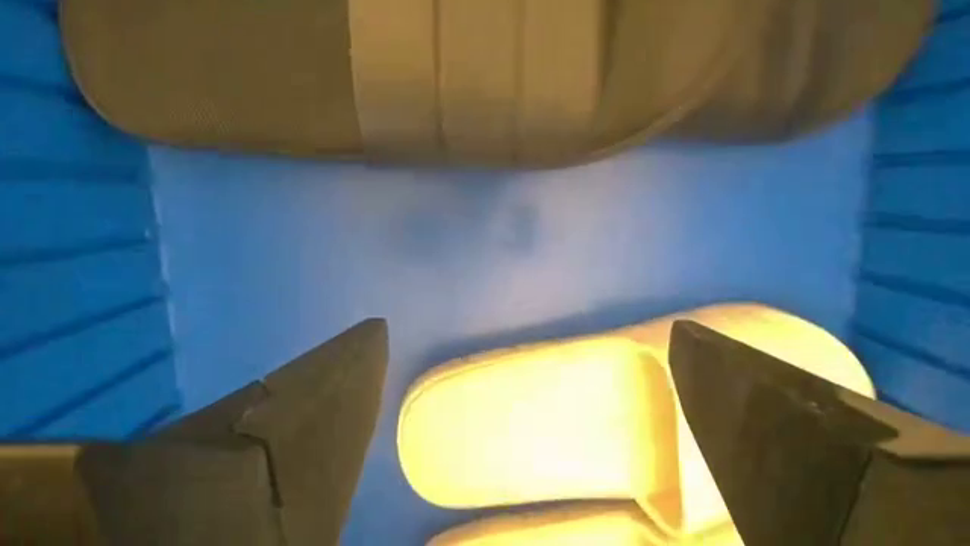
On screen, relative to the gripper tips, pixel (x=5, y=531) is lower.
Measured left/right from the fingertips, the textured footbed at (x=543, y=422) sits 0.021m to the right.
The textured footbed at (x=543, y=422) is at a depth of 0.259m.
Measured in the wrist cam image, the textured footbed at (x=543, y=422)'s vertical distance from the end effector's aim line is 0.111m down.
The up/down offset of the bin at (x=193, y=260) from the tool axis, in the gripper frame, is 0.033m down.
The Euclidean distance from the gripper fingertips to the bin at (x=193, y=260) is 0.232m.
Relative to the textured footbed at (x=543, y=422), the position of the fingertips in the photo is higher.
